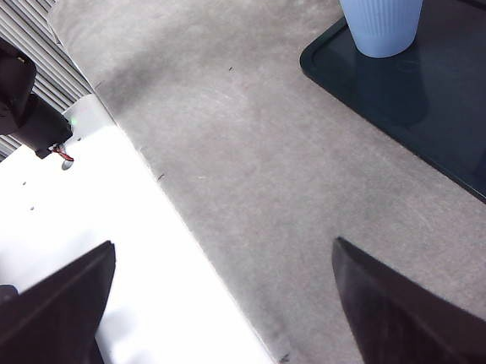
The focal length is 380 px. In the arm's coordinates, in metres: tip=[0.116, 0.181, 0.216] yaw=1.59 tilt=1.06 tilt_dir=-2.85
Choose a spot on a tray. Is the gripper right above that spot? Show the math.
Tray: pixel (423, 95)
Where the gripper would land: (341, 353)
Gap right in the image ≈ 0.107 m
Gap up in the image ≈ 0.195 m
Image right, in the arm's axes = (cos(yaw), sin(yaw)) = (cos(1.59), sin(1.59)) = (-0.019, 1.000)
Image up, in the arm's axes = (-sin(yaw), cos(yaw)) = (-1.000, -0.019)
Move = gap right · image right + gap up · image up = 0.107 · (-0.019, 1.000) + 0.195 · (-1.000, -0.019) = (-0.197, 0.103) m
New position = tip + move = (0.116, 0.181) + (-0.197, 0.103) = (-0.081, 0.284) m
Distance to move = √((-0.197)² + 0.103²) = 0.222 m
Lined up (within 0.02 m)? 0.222 ≥ 0.02, so no
